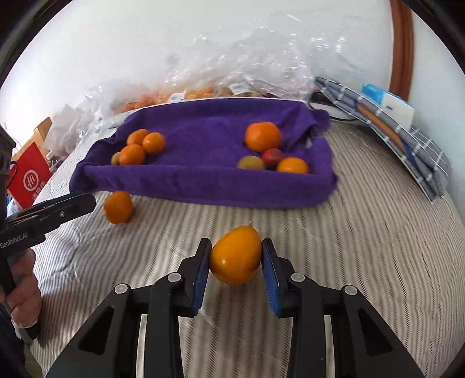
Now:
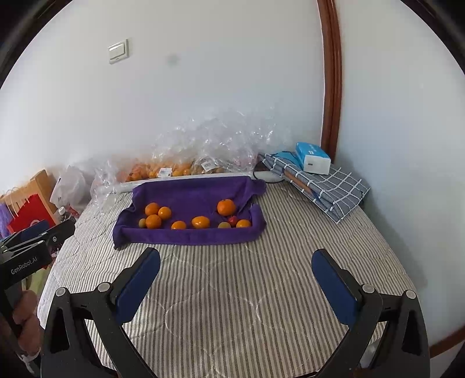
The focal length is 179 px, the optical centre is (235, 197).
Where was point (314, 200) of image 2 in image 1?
[403, 157]
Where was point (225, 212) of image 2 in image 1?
[262, 143]
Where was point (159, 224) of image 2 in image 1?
[141, 160]
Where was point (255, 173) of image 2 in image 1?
[311, 103]
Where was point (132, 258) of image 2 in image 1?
[88, 217]
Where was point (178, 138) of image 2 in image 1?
[200, 57]
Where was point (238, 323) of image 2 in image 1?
out of view
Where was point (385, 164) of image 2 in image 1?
out of view
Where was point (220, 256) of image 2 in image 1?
hidden
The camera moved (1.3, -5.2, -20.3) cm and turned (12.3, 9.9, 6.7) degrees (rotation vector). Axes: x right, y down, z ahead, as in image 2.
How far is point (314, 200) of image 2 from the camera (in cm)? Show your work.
Same point in image 1: (403, 157)
Lens distortion: too large to triangulate
Depth ≈ 43.0 cm
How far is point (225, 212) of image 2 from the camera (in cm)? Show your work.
Same point in image 1: (262, 143)
Lens distortion: small
With the camera's turn undone = (262, 143) rotated by (-12.3, -9.9, -6.7) degrees = (226, 182)
Shift in y = 182 − 212 = -30 px
Pixels from centre = 182 − 197 = -15 px
Depth = (focal length × move down − pixels from centre × move ahead) ÷ shift = (179 × (-5.2) − (-15) × (-20.3)) ÷ (-30) = (-930.8 − 304.5) ÷ (-30) = -1235.3 ÷ (-30) = 41.2 cm
